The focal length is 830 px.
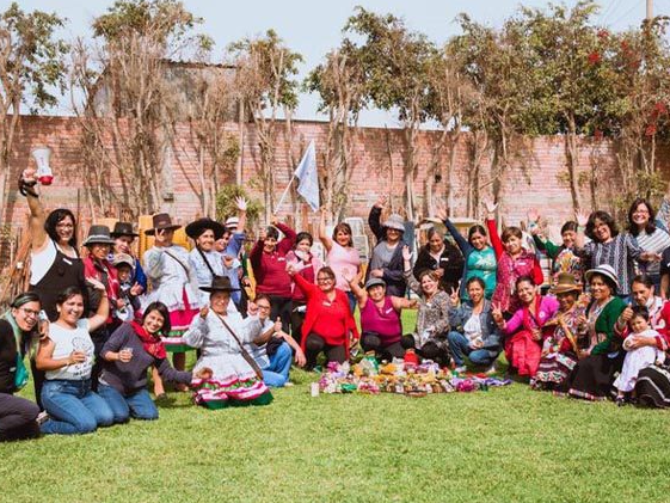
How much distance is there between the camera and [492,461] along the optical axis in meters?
4.98

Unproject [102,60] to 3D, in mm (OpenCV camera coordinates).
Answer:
(-4627, -3797, 16436)

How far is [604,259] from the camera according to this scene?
7591 mm

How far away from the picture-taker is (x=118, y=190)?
16787 millimetres

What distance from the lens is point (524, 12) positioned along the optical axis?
65.8 feet

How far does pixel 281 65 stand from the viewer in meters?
17.6

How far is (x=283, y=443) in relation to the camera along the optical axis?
5.51 metres

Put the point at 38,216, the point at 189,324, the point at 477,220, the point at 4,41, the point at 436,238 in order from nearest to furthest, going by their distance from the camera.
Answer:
the point at 38,216
the point at 189,324
the point at 436,238
the point at 4,41
the point at 477,220

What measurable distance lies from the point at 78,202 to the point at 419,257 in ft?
30.7

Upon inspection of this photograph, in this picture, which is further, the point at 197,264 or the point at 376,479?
the point at 197,264

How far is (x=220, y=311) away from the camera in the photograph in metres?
7.05

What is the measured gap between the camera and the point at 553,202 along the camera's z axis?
65.7 ft

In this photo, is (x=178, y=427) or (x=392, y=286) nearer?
(x=178, y=427)

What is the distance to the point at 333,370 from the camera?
814 cm

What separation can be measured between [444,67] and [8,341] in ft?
47.6

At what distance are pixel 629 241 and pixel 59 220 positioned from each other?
16.1 feet

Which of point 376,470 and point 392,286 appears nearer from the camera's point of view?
point 376,470

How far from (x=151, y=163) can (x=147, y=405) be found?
36.5 ft

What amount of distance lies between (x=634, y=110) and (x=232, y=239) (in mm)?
13824

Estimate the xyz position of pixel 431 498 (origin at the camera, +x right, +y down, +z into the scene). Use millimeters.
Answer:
(497, 1270, 4275)

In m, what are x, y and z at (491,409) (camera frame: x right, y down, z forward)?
(1.24, 1.24, 6.56)

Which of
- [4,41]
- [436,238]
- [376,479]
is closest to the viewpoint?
[376,479]

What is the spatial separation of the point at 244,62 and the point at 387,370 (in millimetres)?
10994
